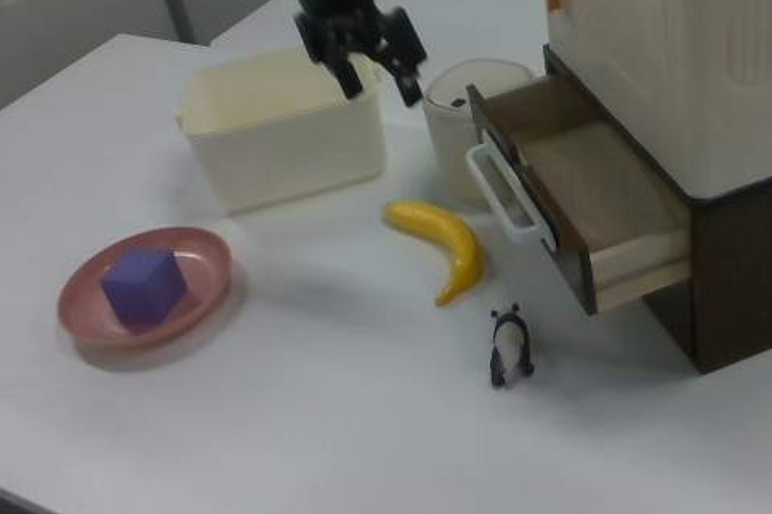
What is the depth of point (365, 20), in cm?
92.1
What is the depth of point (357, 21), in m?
0.93
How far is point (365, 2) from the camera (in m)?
0.92
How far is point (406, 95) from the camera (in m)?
0.96
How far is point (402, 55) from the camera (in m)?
0.92
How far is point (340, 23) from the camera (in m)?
0.95
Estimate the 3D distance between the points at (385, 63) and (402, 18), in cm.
5.2
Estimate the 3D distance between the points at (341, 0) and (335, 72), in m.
0.12
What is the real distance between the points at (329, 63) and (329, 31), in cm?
5.7
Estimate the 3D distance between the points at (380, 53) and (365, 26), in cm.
3.0
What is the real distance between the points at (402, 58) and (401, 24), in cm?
3.2
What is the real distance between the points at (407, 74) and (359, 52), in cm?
5.7
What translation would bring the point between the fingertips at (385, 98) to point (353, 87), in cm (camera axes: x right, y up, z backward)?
-3.6, 1.3, -2.3
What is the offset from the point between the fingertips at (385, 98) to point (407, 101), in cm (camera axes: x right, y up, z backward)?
2.7, -0.5, 4.2
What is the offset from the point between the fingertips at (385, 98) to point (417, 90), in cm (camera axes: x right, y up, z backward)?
3.7, 0.6, 4.5
